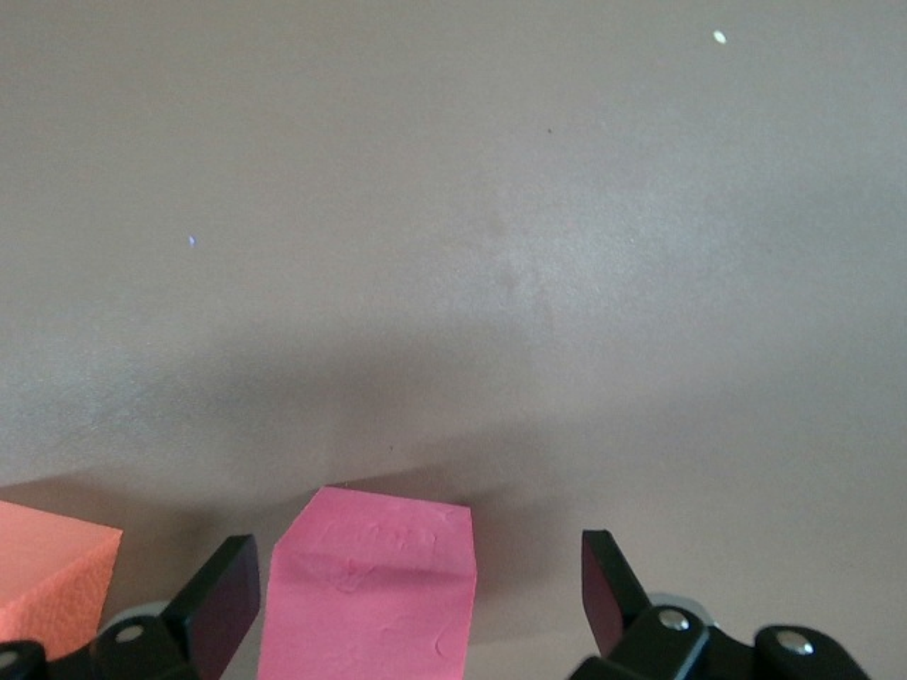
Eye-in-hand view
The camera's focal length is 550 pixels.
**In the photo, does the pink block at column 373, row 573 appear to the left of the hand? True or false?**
true

